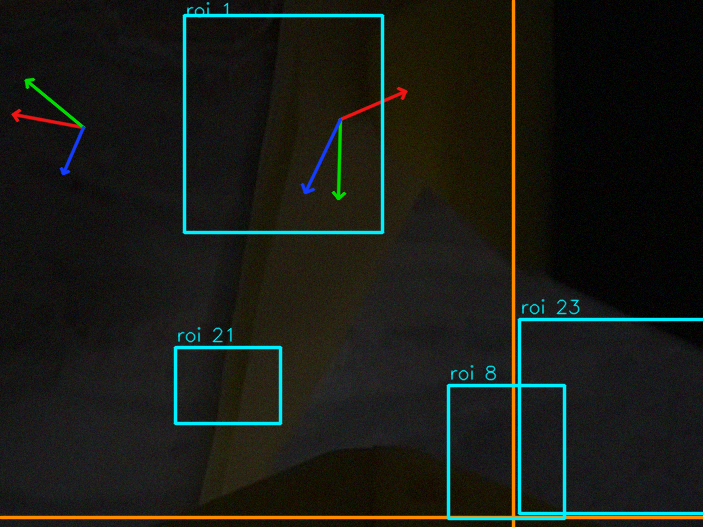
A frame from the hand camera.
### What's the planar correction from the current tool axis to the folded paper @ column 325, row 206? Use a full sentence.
To center the folded paper @ column 325, row 206 on the tool axis, the gripper moves 6 mm left and 19 mm up.

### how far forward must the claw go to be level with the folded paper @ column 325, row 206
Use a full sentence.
The approach depth from the fingertips to the folded paper @ column 325, row 206 is about 35 mm.

